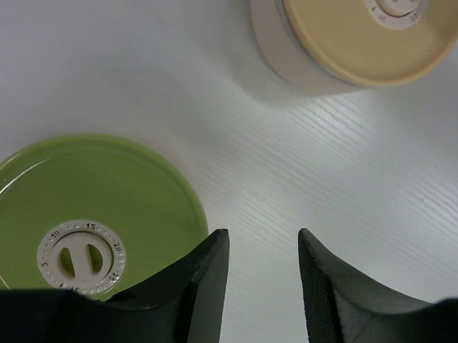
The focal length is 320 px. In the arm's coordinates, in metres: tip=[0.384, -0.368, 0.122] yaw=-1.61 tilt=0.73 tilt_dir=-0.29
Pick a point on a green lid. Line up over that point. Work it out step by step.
Green lid: pixel (85, 186)
Spot straight below the gripper: (234, 200)
Gap right in the image ≈ -0.083 m
Gap up in the image ≈ 0.023 m
Image right, in the arm's axes = (cos(yaw), sin(yaw)) = (cos(-1.61), sin(-1.61)) = (-0.039, -0.999)
Image up, in the arm's axes = (-sin(yaw), cos(yaw)) = (0.999, -0.039)
Move = gap right × image right + gap up × image up = -0.083 × (-0.039, -0.999) + 0.023 × (0.999, -0.039) = (0.026, 0.082) m
New position = tip + move = (0.384, -0.368) + (0.026, 0.082) = (0.410, -0.286) m
Distance to move = √(0.026² + 0.082²) = 0.086 m
Lined up before the move (within 0.02 m)? 0.086 ≥ 0.02, so no
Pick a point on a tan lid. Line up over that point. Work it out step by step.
Tan lid: pixel (362, 52)
Spot straight below the gripper: (234, 200)
Gap right in the image ≈ 0.063 m
Gap up in the image ≈ 0.093 m
Image right, in the arm's axes = (cos(yaw), sin(yaw)) = (cos(-1.61), sin(-1.61)) = (-0.039, -0.999)
Image up, in the arm's axes = (-sin(yaw), cos(yaw)) = (0.999, -0.039)
Move = gap right × image right + gap up × image up = 0.063 × (-0.039, -0.999) + 0.093 × (0.999, -0.039) = (0.090, -0.067) m
New position = tip + move = (0.384, -0.368) + (0.090, -0.067) = (0.474, -0.435) m
Distance to move = √(0.090² + (-0.067)²) = 0.112 m
Lined up before the move (within 0.02 m)? 0.112 ≥ 0.02, so no
